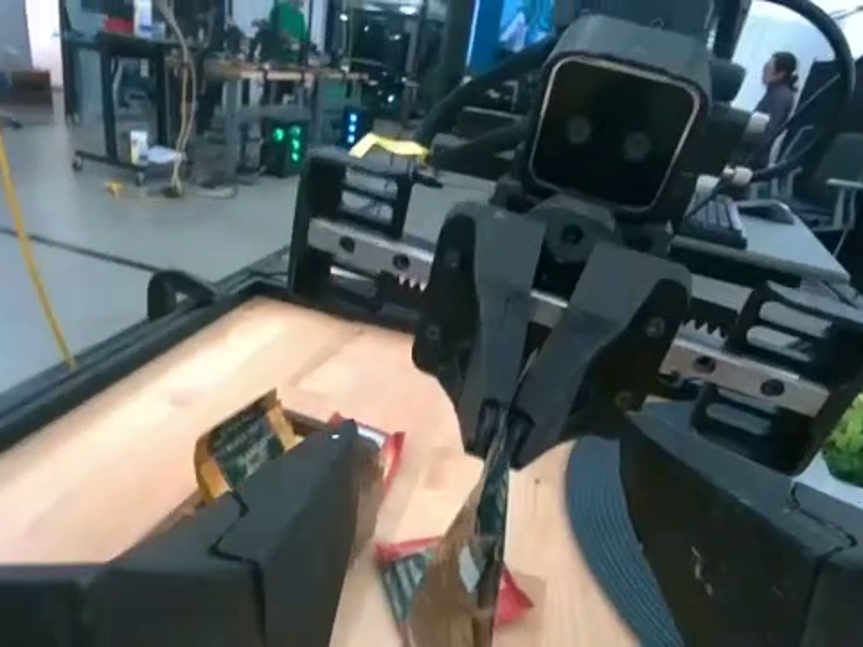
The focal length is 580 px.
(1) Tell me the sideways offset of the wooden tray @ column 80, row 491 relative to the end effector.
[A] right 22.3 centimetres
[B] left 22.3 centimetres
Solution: B
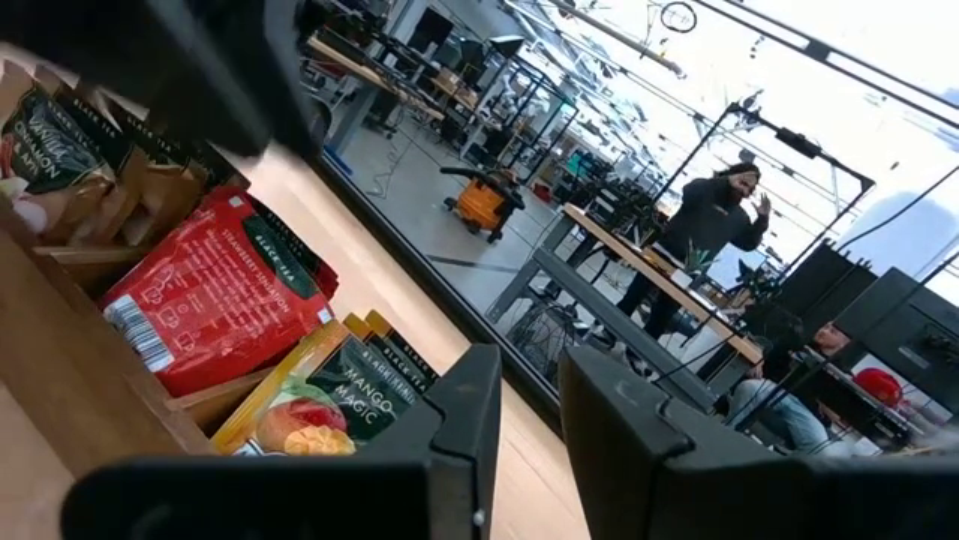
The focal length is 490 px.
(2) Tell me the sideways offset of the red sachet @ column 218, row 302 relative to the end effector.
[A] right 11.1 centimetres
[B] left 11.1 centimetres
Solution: B
